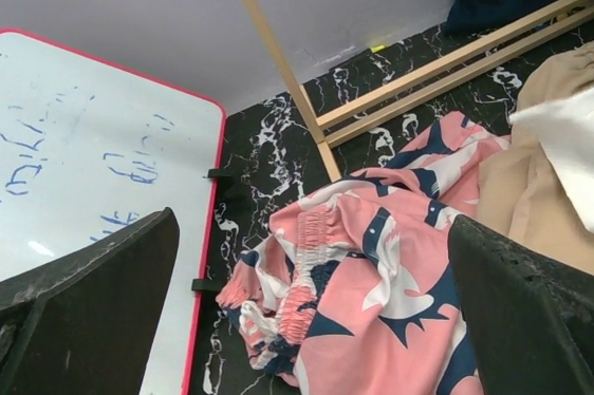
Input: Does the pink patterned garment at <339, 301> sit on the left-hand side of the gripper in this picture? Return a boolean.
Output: False
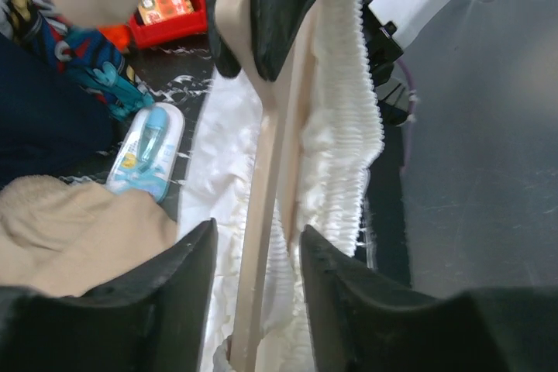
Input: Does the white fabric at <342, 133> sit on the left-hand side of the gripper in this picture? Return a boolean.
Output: False
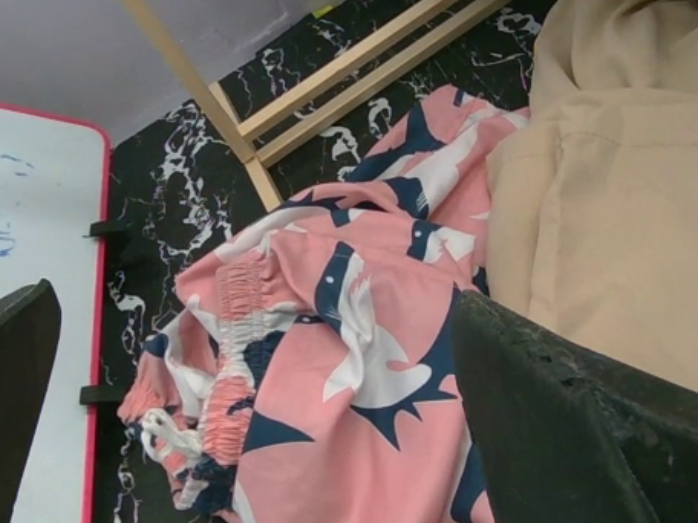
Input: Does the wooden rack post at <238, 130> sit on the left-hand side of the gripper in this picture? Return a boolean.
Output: True
